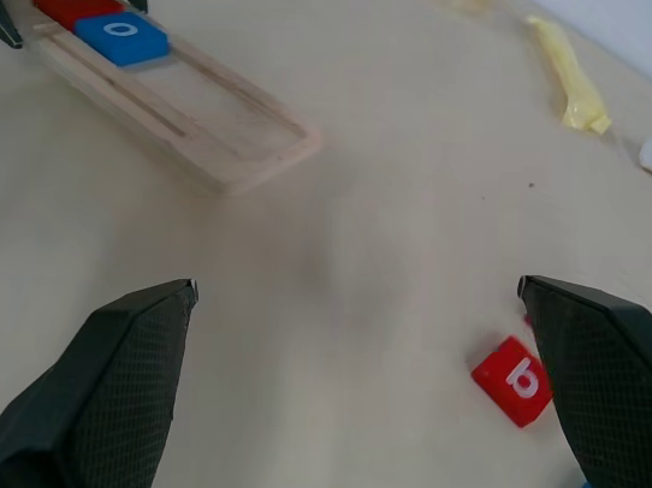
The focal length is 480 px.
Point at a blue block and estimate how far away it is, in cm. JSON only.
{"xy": [123, 39], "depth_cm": 27.4}
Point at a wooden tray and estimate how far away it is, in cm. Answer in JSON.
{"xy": [256, 142], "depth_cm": 28.2}
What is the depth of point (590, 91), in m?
0.434
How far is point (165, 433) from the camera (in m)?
0.083
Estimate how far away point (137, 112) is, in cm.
25.8
